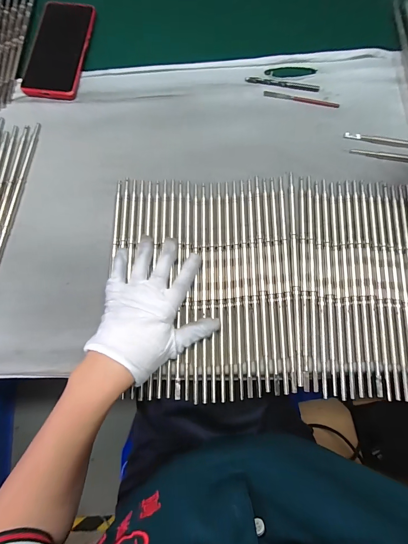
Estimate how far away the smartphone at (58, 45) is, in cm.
42.5
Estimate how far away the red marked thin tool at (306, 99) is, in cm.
42.4
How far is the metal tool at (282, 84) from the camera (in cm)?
42.7
